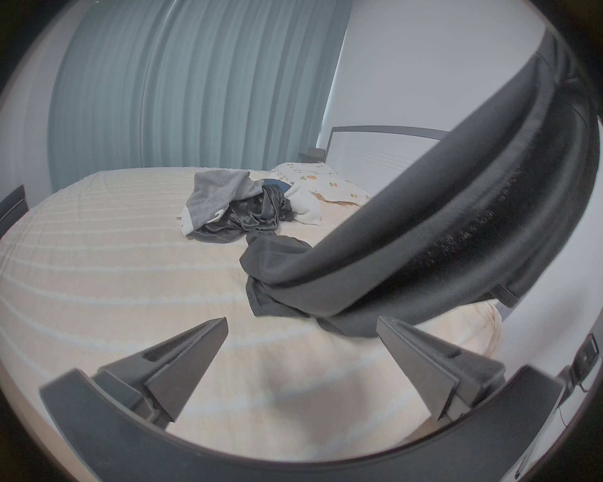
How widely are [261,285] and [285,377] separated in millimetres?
141

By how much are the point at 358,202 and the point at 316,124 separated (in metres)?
1.147

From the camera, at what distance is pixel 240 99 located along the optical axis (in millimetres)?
1085

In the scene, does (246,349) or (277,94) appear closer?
(246,349)

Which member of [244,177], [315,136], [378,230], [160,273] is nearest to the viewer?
[378,230]

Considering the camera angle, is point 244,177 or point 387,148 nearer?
point 244,177

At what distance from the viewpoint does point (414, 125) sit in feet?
1.761

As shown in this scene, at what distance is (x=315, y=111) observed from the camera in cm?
133.8

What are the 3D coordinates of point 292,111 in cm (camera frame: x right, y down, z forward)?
(-8.1, -122.5, 129.9)

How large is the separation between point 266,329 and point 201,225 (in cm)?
27.7

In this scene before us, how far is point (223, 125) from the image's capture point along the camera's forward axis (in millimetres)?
1173

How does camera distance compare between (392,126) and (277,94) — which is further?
(277,94)

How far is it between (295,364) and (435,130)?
84.2cm

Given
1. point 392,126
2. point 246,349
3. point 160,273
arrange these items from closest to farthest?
1. point 246,349
2. point 160,273
3. point 392,126

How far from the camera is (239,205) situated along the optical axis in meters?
0.411

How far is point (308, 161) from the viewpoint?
4.832 feet

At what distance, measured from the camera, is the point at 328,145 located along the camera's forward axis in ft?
4.059

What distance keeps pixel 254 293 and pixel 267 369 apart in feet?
0.382

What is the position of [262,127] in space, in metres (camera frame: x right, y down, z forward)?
(-0.349, -1.042, 1.291)

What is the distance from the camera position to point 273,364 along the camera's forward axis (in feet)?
0.559

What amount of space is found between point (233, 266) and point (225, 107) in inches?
60.37

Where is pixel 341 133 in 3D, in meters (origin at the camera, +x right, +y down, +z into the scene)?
(0.300, -0.793, 1.050)

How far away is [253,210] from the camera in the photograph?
0.419m
